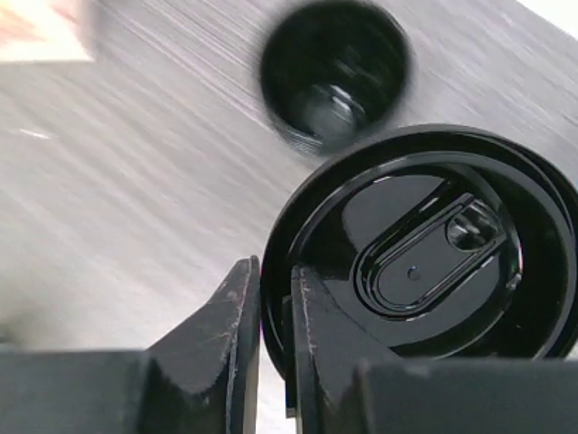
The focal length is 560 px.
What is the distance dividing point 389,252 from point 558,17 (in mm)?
383

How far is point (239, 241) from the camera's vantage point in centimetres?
41.8

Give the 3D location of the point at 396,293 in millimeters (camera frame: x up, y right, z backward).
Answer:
(-21, 30, -156)

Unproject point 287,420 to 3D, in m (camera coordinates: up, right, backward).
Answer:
(-0.145, -0.001, -0.395)

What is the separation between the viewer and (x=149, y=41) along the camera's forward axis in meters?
0.446

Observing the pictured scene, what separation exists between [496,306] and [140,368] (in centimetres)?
14.3

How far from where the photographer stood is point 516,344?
15.9 centimetres

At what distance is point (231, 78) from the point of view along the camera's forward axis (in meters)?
0.439

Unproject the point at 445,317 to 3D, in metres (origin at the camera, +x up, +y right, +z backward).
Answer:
(-0.029, 0.046, -0.162)

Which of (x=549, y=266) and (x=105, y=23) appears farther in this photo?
(x=105, y=23)

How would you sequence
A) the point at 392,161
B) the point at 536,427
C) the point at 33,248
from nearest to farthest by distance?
the point at 536,427, the point at 392,161, the point at 33,248

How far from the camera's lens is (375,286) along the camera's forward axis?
0.155 m

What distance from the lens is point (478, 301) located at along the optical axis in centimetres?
16.2

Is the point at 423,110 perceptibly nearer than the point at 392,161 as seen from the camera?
No

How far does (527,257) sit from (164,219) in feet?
1.021

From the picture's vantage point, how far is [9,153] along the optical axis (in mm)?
435

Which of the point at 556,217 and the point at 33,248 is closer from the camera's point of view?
the point at 556,217

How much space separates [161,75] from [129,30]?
49 mm

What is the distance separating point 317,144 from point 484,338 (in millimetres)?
174

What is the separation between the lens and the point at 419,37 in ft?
1.438

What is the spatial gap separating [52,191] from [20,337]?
11.2cm

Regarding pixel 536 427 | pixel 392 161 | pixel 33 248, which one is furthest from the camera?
pixel 33 248

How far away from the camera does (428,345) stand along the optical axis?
0.538 ft
